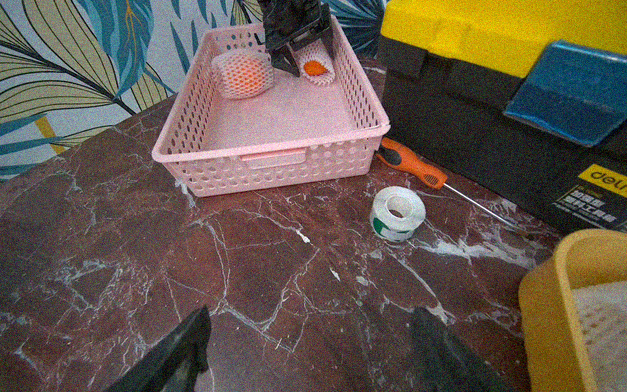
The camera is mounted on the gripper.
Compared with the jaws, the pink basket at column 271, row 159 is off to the left.
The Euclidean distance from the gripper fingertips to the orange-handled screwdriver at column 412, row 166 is 24 cm.
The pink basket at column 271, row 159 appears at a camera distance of 24 cm.
